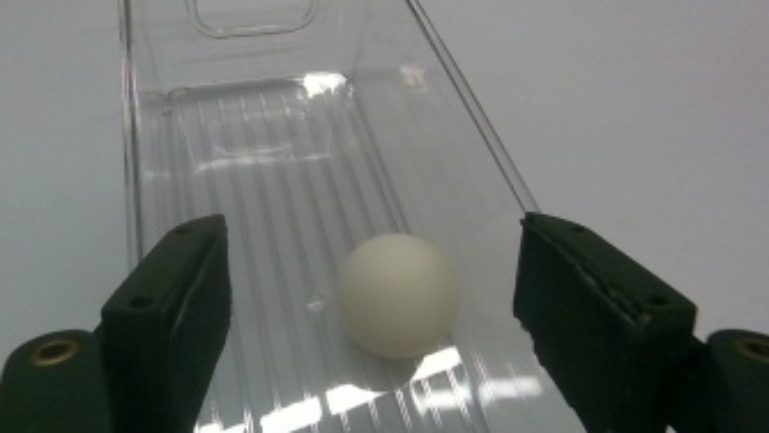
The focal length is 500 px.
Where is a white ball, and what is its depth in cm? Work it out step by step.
Position in the image: (399, 293)
Edges: (399, 233), (399, 358)
Size in pixels = 358 − 233 = 125 px
Real size ≈ 4.2 cm
Depth = focal length × real size ÷ size in pixels = 500 × 4.2 ÷ 125 = 16.8 cm
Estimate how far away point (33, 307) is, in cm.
18.3
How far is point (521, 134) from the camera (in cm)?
24.5
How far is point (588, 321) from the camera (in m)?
0.08
